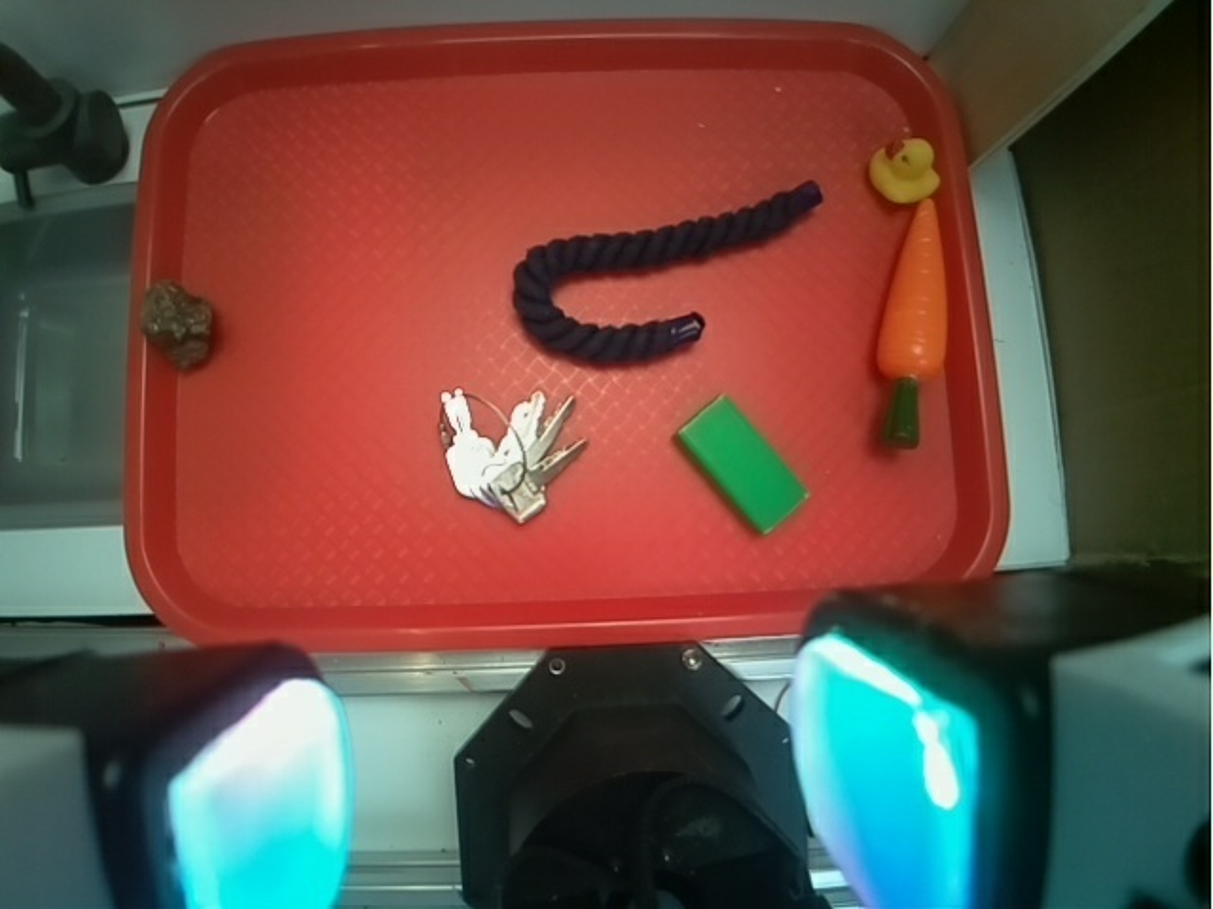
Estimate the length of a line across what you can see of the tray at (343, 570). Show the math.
True size: about 40.7 cm
Edges: (130, 342), (987, 328)
Size in pixels = sqrt((987 - 130)^2 + (342 - 328)^2) = 857 px
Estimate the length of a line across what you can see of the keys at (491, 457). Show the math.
True size: about 5.9 cm
Edges: (446, 456), (573, 459)
Size in pixels = sqrt((573 - 446)^2 + (459 - 456)^2) = 127 px
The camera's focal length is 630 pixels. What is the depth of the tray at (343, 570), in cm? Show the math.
Depth = focal length * true size / size in pixels = 630 * 40.7 / 857 = 29.9 cm
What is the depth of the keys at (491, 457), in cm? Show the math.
Depth = focal length * true size / size in pixels = 630 * 5.9 / 127 = 29.3 cm
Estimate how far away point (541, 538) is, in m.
0.292
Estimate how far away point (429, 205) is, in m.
0.305
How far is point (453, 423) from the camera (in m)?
0.293
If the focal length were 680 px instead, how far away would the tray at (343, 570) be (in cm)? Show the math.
Depth = focal length * true size / size in pixels = 680 * 40.7 / 857 = 32.3 cm
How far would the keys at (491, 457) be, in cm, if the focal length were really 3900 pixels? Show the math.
Depth = focal length * true size / size in pixels = 3900 * 5.9 / 127 = 181.2 cm
